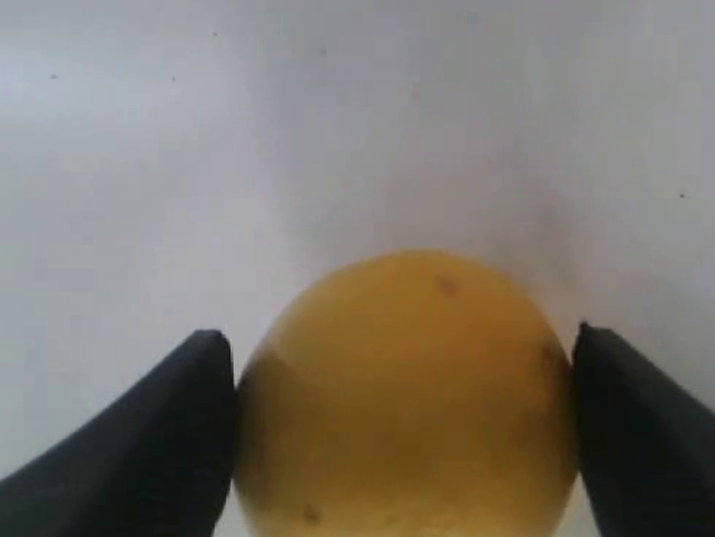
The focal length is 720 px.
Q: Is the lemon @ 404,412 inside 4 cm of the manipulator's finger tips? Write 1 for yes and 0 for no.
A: 1
